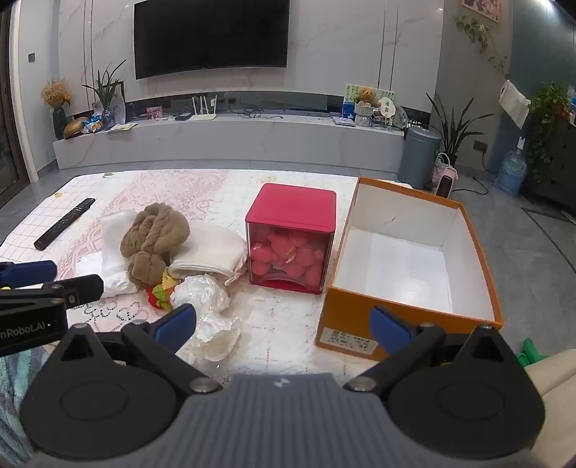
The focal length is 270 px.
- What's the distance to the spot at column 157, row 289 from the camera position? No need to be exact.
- 33 centimeters from the camera.
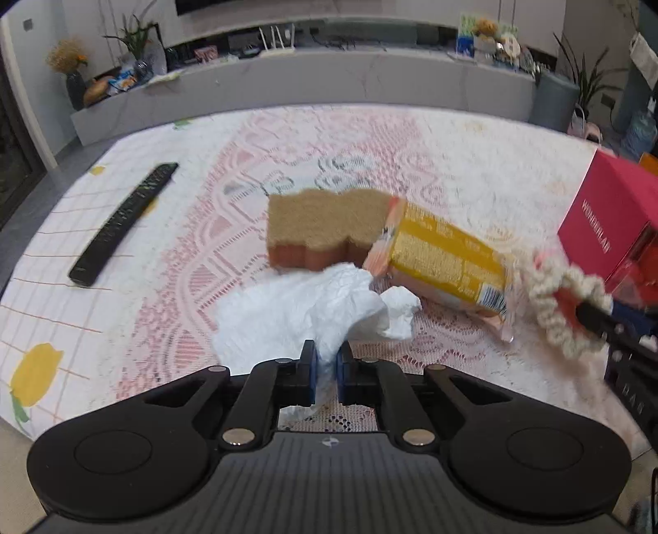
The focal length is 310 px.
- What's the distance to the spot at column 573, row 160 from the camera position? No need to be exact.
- 39 centimeters from the camera.
